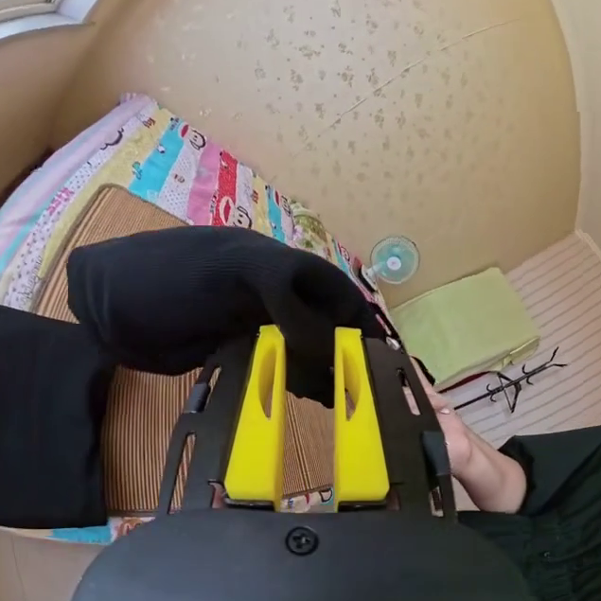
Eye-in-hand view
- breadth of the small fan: 35 centimeters
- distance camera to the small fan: 186 centimeters
